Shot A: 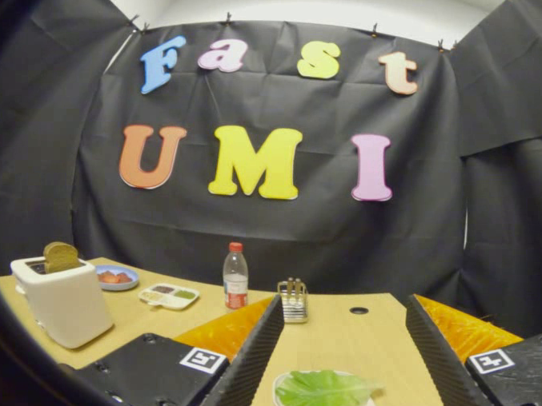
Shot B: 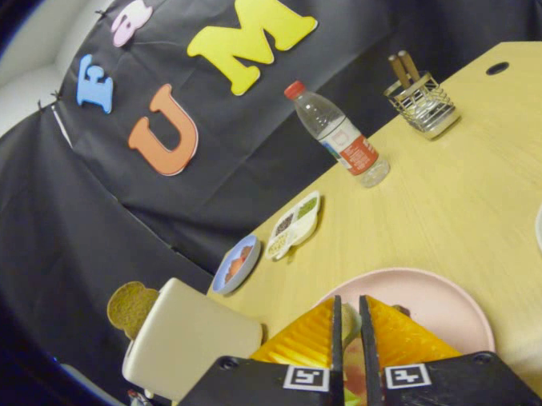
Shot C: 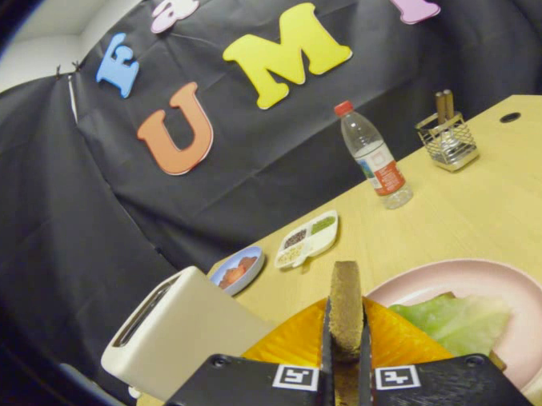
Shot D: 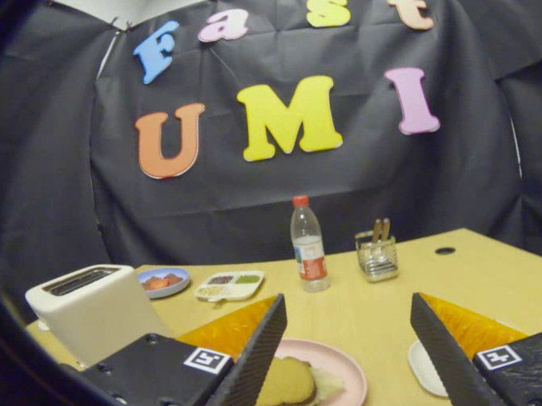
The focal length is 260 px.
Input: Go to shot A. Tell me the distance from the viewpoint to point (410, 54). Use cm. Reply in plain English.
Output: 95.9 cm from the camera.
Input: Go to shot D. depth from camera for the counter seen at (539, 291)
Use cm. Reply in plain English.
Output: It's roughly 22.5 cm from the lens.
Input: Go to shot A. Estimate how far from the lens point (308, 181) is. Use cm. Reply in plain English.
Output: 101.6 cm.
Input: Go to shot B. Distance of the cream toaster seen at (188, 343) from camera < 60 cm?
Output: yes
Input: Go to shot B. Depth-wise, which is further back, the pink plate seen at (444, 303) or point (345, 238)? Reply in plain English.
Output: Point (345, 238) is further.
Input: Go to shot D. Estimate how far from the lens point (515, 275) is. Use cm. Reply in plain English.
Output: That's 30.8 cm.
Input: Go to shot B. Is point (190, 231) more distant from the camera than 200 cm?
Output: no
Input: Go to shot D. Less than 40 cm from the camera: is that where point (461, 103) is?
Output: no
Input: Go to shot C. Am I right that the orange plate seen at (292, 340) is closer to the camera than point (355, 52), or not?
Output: yes
